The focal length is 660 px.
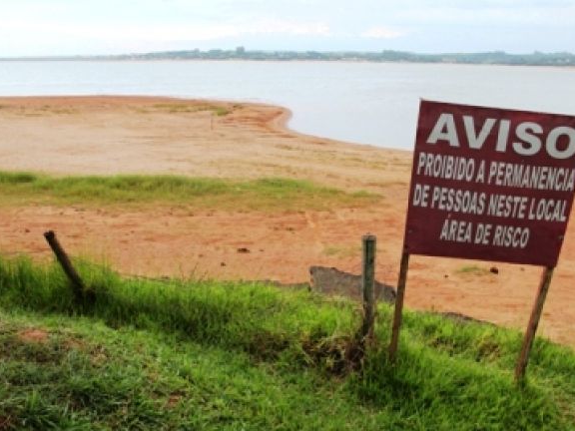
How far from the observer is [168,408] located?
3.35 metres

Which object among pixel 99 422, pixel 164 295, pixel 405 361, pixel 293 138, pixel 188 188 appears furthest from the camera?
pixel 293 138

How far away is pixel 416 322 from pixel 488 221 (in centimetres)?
152

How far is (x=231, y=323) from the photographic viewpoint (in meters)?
4.44

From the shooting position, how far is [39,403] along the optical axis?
3.08m

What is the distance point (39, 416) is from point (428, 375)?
2.17m

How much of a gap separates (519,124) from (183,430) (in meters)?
2.37

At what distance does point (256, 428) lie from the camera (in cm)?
339

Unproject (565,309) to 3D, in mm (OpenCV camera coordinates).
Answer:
(2920, 991, 7047)

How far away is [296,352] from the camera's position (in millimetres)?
4123

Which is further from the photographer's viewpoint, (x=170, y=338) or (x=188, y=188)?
(x=188, y=188)

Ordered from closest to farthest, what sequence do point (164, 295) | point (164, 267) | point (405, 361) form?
point (405, 361) < point (164, 295) < point (164, 267)

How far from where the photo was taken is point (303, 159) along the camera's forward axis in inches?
670

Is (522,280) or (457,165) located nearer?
(457,165)

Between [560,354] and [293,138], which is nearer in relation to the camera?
[560,354]

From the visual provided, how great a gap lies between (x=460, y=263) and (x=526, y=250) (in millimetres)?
4632

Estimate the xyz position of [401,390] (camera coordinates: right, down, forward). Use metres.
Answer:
(0.65, 1.00, 3.82)

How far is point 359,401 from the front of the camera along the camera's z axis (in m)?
3.75

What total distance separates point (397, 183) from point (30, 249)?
7882mm

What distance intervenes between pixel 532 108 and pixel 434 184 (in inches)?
1373

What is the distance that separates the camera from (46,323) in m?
4.18

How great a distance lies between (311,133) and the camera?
87.6ft

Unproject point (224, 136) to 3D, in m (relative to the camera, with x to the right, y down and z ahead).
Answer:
(-2.09, -2.61, 21.84)
